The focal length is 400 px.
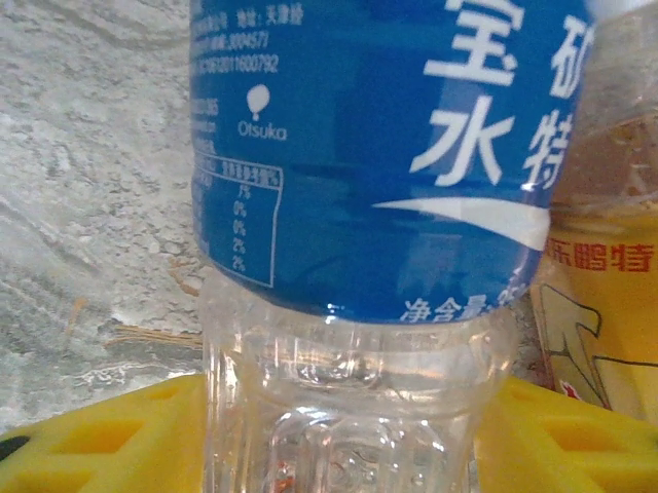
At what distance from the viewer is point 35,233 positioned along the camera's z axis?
0.104 metres

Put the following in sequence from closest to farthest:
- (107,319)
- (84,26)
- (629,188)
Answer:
(629,188) → (84,26) → (107,319)

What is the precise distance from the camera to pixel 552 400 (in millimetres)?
75

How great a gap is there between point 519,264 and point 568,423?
3.1cm

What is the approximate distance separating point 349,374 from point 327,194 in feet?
0.110

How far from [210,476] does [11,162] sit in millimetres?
89

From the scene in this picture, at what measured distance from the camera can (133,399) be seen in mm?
77

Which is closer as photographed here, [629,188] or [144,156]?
[629,188]

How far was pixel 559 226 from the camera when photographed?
81 millimetres

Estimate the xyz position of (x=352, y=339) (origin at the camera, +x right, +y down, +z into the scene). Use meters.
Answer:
(0.003, 0.016, 0.070)

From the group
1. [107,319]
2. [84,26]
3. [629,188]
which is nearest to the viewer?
[629,188]

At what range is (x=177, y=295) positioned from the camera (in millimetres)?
114

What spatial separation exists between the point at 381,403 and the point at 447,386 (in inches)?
0.49

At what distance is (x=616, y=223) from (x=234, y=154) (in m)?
0.066

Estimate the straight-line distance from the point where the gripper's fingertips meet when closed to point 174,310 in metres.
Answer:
0.055

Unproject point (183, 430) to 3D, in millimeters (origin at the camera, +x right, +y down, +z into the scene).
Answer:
(-28, 35, 75)

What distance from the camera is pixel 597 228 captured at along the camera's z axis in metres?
0.074

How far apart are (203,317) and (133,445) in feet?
0.174

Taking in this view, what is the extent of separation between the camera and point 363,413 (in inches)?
2.88

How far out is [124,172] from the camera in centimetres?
10.3

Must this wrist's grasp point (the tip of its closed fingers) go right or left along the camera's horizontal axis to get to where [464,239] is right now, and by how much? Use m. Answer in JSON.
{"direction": "right", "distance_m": 0.017}

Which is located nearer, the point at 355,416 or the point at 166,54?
the point at 355,416

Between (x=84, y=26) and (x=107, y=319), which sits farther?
(x=107, y=319)

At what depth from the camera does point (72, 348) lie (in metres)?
0.115

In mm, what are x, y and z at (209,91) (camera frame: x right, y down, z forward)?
(-19, -24, 62)

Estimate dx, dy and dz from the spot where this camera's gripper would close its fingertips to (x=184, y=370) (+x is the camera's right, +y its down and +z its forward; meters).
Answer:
(-0.046, 0.002, 0.028)

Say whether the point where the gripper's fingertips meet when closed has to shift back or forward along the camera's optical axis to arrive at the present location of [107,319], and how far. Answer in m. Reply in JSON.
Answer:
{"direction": "forward", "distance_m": 0.021}
